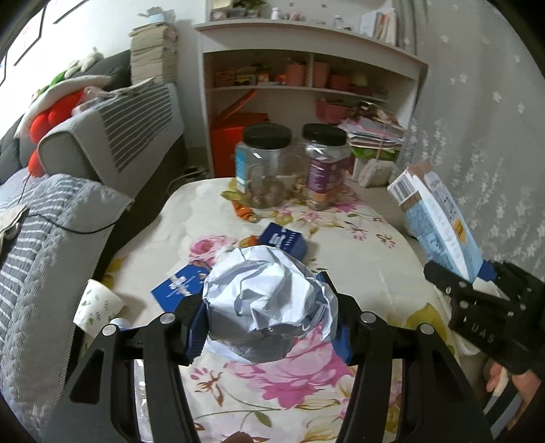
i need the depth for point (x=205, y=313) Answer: 8.5 centimeters.
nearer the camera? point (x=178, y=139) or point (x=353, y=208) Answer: Point (x=353, y=208).
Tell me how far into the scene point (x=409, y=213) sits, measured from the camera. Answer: 15.1 centimeters.
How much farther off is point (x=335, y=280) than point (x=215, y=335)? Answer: 23.2 centimeters.
